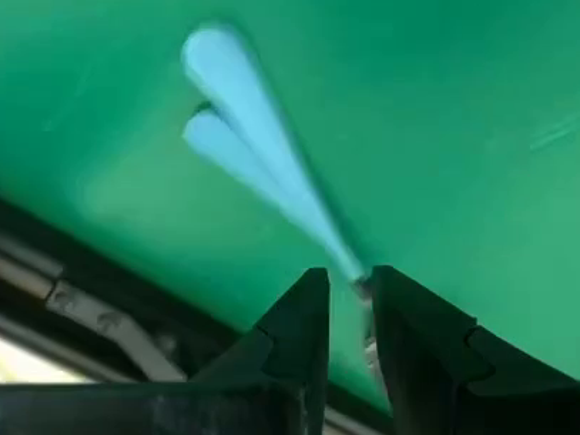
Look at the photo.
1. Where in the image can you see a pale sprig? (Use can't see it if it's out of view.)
can't see it
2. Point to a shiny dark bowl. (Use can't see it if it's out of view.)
can't see it
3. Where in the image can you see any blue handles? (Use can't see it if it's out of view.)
(348, 270)
